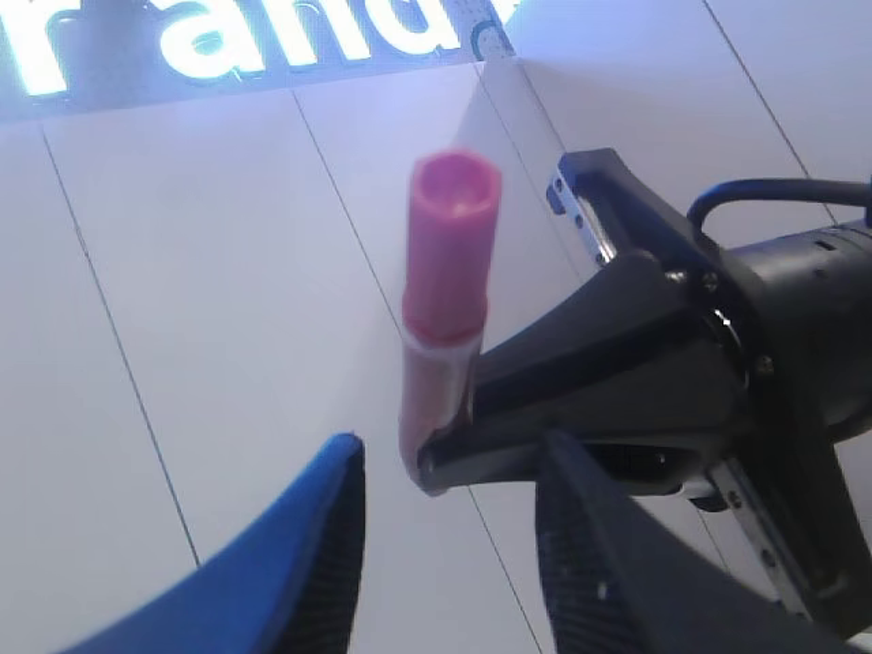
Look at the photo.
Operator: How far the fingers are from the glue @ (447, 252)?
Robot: 5.3 centimeters.
